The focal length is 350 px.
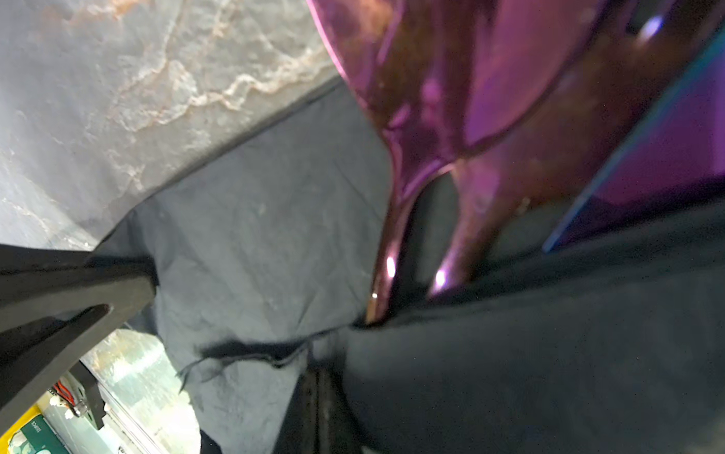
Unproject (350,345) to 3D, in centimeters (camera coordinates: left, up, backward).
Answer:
(0.3, -2.5, -8.4)

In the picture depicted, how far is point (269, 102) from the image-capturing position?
0.069 m

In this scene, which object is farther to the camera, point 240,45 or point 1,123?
point 1,123

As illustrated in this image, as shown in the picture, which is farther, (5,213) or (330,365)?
(5,213)

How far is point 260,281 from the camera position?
0.304 feet

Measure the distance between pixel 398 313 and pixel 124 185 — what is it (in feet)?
0.344

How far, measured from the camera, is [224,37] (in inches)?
2.66

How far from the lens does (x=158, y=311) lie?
0.132 m

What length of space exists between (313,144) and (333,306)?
1.45 inches

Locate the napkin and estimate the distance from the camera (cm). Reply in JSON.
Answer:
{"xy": [270, 228], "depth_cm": 8.3}

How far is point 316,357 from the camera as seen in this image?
92 mm

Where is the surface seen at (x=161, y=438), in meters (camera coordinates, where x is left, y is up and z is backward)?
(0.132, -0.128, -0.222)

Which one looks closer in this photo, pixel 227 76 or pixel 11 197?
pixel 227 76

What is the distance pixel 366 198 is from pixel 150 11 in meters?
0.067

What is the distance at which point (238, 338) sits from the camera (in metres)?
0.111

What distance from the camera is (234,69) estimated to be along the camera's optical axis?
7.0cm

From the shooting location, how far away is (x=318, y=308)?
87 mm
